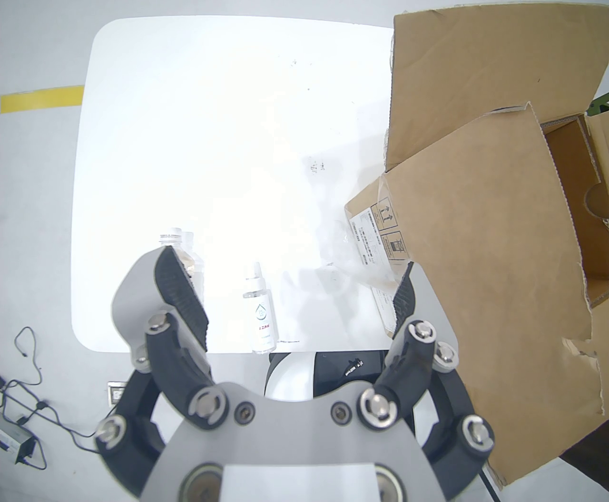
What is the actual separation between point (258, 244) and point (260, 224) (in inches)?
1.32

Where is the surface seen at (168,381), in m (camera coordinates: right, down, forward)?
(-0.038, 0.038, 0.066)

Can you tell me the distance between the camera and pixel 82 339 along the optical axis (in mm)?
358

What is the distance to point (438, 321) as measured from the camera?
0.09 m

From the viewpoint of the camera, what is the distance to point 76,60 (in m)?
0.79

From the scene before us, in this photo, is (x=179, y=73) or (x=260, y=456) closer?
(x=260, y=456)

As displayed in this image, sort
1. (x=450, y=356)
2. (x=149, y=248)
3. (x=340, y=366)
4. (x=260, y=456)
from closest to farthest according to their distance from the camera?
(x=260, y=456), (x=450, y=356), (x=149, y=248), (x=340, y=366)

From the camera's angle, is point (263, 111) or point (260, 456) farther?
point (263, 111)

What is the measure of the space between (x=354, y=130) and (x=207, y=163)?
0.26m

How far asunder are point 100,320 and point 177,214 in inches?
8.59

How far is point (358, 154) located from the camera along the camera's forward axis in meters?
0.39

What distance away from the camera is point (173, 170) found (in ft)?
1.22

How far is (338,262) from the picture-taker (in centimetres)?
39.0

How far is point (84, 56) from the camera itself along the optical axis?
0.80m

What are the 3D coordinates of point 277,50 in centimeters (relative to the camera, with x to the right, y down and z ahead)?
(-3.3, -36.2, 38.8)

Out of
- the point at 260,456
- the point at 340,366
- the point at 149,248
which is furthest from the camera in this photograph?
the point at 340,366

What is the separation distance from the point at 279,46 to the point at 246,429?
53.2cm

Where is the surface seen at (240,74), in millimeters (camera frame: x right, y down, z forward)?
(-95, -311, 383)

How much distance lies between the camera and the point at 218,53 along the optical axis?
38.1 cm

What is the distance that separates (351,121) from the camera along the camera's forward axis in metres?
0.39

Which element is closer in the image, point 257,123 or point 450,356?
point 450,356

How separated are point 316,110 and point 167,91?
26.0 centimetres

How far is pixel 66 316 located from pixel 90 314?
0.81 meters
